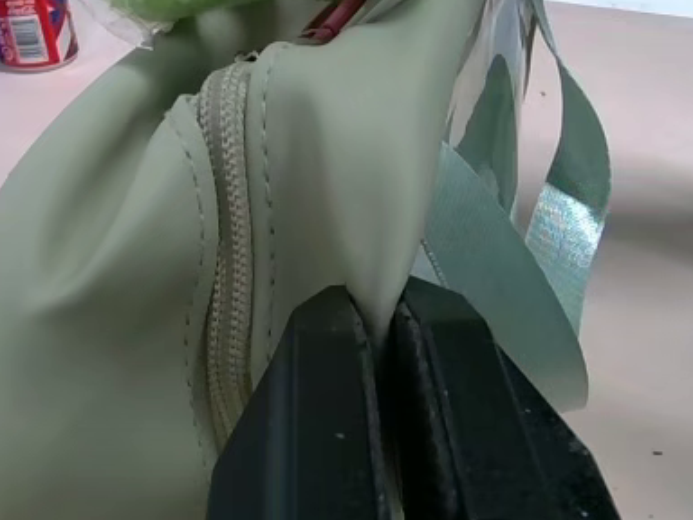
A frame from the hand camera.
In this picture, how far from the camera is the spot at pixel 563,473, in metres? about 0.064 metres
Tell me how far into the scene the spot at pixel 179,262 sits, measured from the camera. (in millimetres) about 104 millimetres
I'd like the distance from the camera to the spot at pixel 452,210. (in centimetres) about 11.7 centimetres
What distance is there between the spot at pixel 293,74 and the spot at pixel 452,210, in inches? about 1.3 inches
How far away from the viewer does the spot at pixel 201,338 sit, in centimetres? about 11.0 centimetres
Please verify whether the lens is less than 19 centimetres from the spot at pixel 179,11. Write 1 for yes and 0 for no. 1
